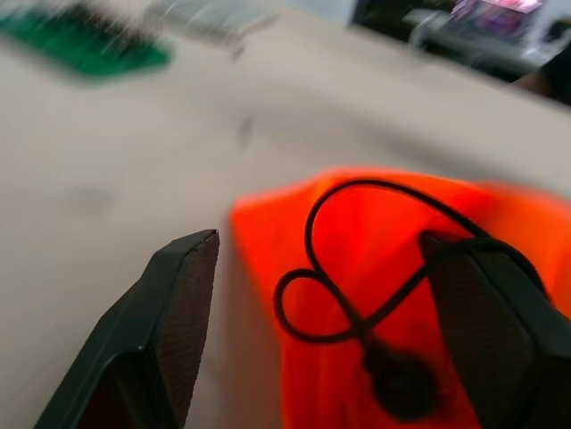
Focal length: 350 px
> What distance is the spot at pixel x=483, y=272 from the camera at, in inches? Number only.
2.8
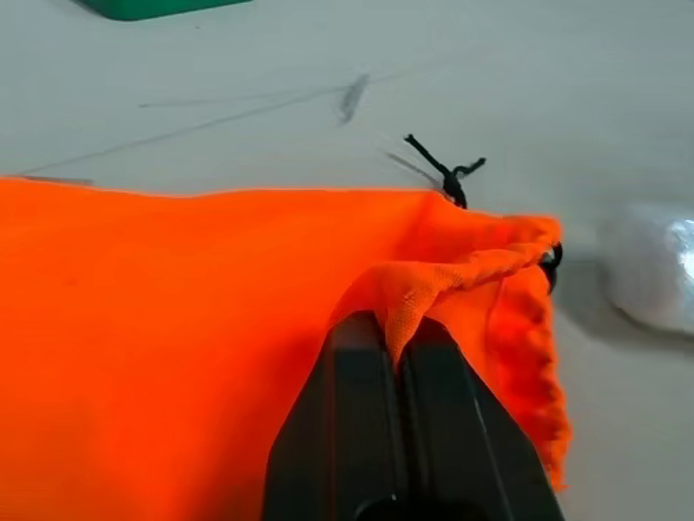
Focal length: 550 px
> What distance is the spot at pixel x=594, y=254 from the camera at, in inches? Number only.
7.4
